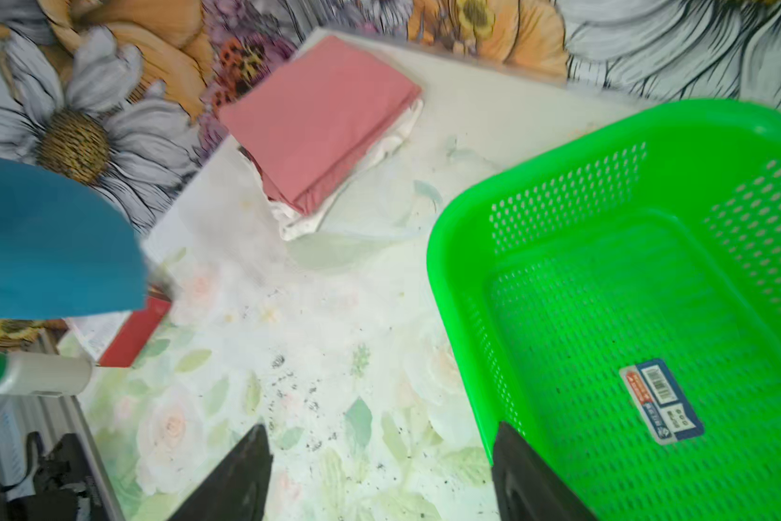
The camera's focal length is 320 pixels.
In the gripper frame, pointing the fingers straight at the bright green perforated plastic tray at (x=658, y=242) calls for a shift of 26 cm right and 3 cm down.
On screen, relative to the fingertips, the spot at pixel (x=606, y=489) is lower.
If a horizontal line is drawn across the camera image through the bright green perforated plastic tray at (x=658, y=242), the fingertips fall below it.
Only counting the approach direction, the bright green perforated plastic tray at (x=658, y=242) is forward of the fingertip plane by 21 cm.
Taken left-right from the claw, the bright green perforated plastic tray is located 26 cm right.
